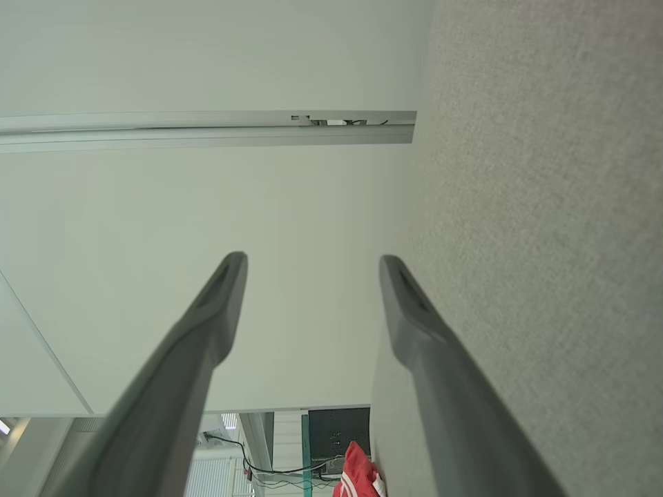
Camera distance of pixel <204, 86>? [cm]
60.9 centimeters.

Camera-wise, pixel <464, 49> or pixel <142, 214>, which is closer?
Pixel <464, 49>.

Report the depth value at pixel <231, 283>. [cm]
9.1 centimeters.

Relative to the camera, is pixel <302, 326> nearer than pixel <423, 174>? Return a boolean.
False

